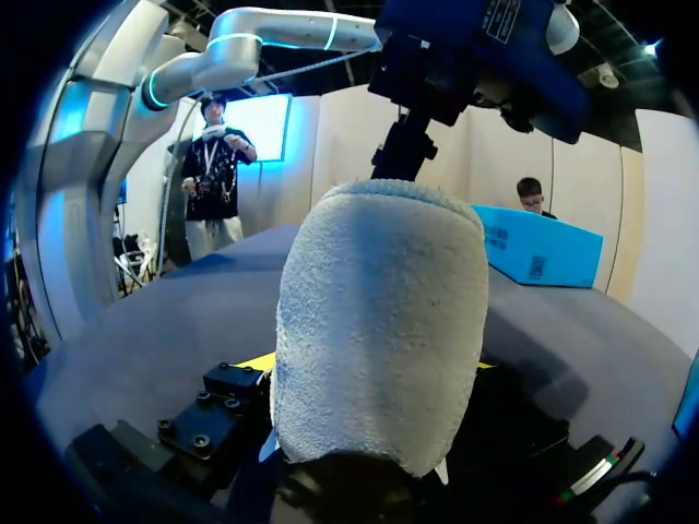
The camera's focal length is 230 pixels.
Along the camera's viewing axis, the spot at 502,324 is 23.5 centimetres out.
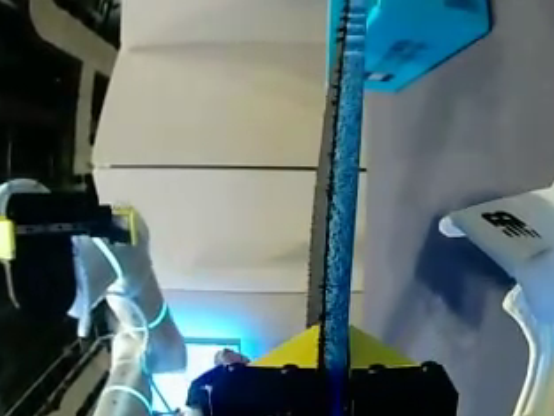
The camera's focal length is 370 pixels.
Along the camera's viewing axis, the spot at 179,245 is 190.0 centimetres out.
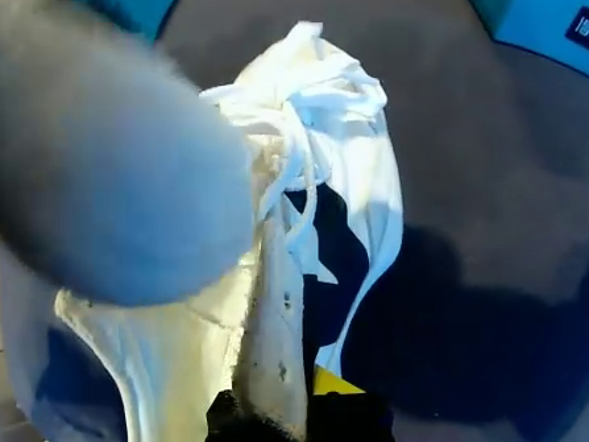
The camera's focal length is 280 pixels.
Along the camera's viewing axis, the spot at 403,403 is 15.5 centimetres out.
